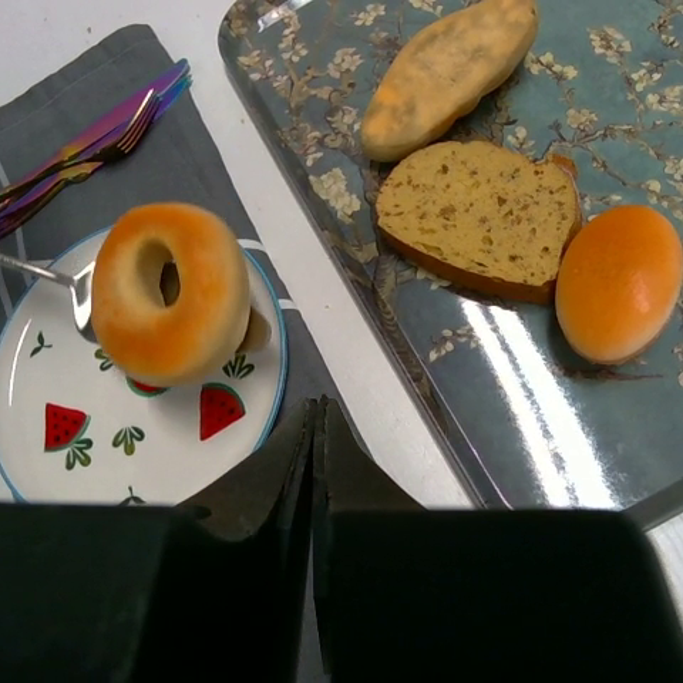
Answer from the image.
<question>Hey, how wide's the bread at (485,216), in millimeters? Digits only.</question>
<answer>111</answer>
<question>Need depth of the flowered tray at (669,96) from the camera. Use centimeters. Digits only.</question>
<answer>33.7</answer>
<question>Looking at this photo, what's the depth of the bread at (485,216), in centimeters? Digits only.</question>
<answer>31.5</answer>
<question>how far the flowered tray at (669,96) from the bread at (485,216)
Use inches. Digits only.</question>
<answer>5.7</answer>
